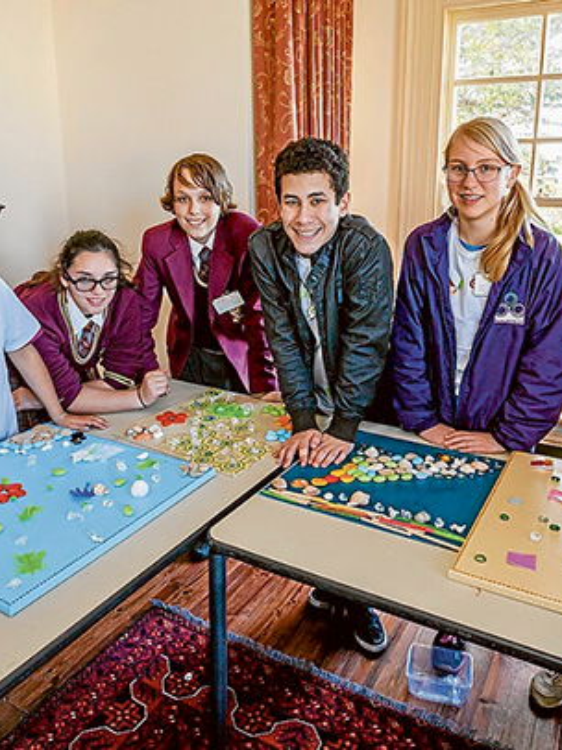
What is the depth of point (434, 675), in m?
1.851
